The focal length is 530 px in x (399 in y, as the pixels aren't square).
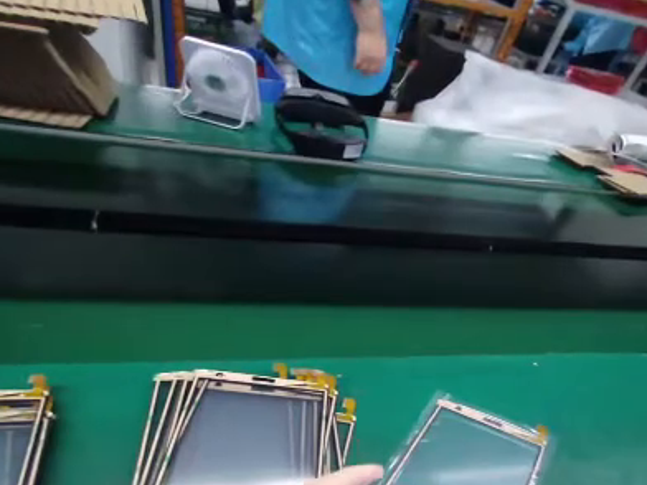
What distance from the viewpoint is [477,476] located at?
90.3cm

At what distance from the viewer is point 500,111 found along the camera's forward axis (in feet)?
5.939

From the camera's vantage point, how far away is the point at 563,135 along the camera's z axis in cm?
175.4

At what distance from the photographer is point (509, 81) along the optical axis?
180.5 cm

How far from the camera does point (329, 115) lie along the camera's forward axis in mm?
1237

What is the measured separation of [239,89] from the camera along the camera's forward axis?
112.6 cm
